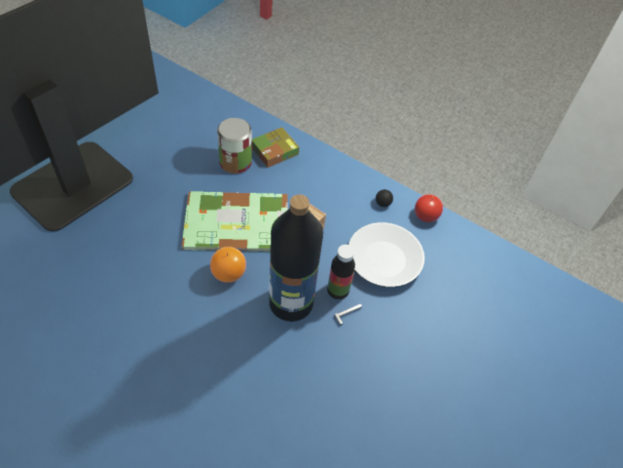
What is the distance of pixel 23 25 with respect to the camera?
100.5cm

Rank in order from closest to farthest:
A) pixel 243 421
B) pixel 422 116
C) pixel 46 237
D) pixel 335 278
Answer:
pixel 243 421
pixel 335 278
pixel 46 237
pixel 422 116

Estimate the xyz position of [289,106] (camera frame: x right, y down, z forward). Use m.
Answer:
(-0.093, -0.538, 2.534)

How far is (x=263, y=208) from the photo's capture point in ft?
4.28

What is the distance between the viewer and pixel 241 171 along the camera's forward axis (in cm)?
136.4

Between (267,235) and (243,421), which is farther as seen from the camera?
(267,235)

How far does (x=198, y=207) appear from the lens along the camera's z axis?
1.29 m

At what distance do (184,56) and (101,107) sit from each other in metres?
1.54

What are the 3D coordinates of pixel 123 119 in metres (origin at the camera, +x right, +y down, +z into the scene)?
(-0.456, -0.277, 1.449)

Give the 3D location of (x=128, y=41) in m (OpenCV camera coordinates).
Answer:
(-0.366, -0.384, 1.195)

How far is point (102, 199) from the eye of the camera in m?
1.29

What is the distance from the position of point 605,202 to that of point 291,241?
5.186 ft

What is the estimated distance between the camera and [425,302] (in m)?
1.20

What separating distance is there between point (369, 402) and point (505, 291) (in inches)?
15.11

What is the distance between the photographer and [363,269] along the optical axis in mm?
1228

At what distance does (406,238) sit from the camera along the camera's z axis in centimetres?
127.4

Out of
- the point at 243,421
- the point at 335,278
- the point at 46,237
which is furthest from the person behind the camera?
the point at 46,237

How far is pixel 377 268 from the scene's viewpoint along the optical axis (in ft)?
4.07

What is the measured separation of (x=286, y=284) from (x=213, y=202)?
343 millimetres

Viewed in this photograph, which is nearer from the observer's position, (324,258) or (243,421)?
(243,421)

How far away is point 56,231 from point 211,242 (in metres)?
0.32

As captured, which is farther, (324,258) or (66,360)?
(324,258)

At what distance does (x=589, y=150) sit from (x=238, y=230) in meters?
1.35
